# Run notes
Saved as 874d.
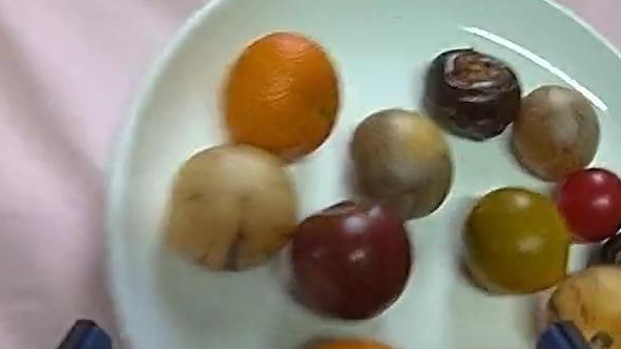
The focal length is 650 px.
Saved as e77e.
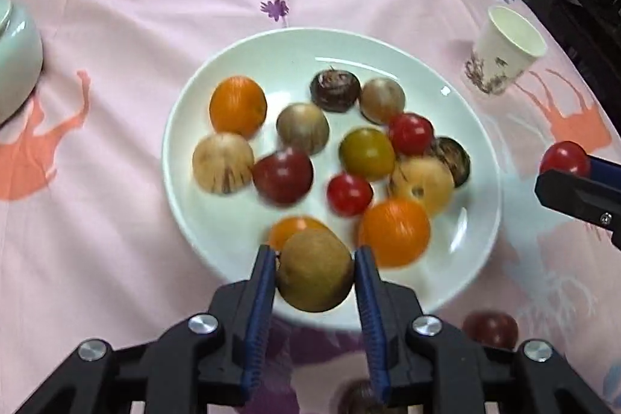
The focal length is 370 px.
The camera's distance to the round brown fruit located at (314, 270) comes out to 11 centimeters.
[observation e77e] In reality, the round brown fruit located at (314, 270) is 3 centimeters wide.
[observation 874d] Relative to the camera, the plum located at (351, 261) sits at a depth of 20 centimeters.
